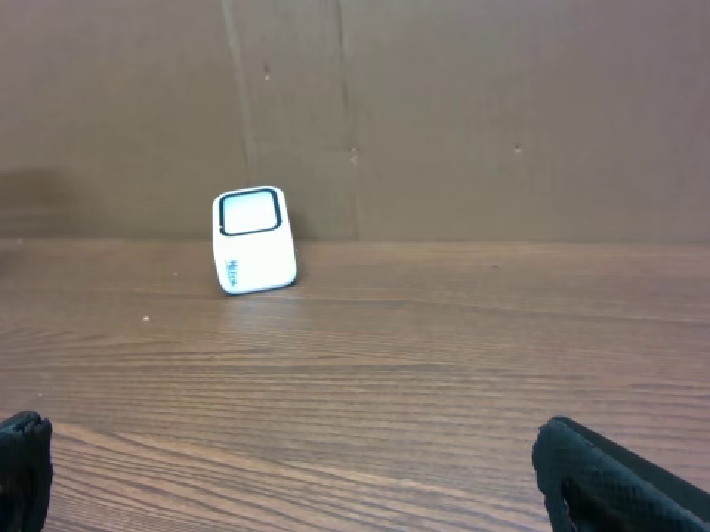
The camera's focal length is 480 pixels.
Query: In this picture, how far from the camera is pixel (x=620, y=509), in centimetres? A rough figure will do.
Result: roughly 8 centimetres
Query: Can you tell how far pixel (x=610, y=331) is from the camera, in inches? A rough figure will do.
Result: roughly 17 inches
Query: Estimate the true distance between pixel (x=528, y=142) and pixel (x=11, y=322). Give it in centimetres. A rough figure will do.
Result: roughly 63 centimetres
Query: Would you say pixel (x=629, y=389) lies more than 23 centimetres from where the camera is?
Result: yes
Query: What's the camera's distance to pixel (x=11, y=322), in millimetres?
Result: roughly 524 millimetres
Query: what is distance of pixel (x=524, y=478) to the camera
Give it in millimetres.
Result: roughly 302 millimetres
